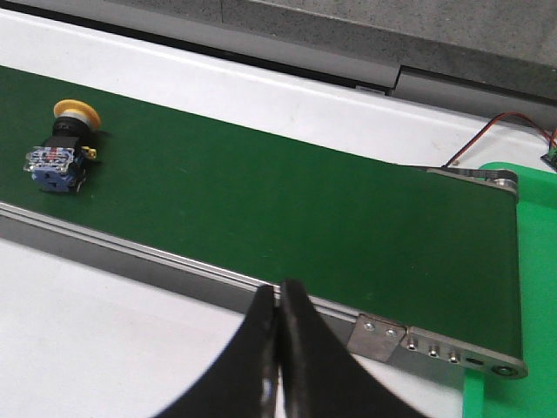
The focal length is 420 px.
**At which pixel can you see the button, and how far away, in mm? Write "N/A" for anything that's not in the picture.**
(61, 148), 335 mm

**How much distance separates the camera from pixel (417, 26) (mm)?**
About 449 mm.

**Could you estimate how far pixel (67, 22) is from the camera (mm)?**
About 598 mm.

